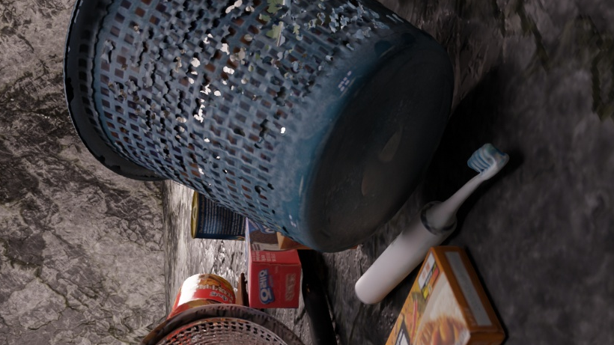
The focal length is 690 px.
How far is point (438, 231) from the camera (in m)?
0.47
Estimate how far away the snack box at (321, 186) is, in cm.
62.9
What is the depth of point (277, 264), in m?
0.79
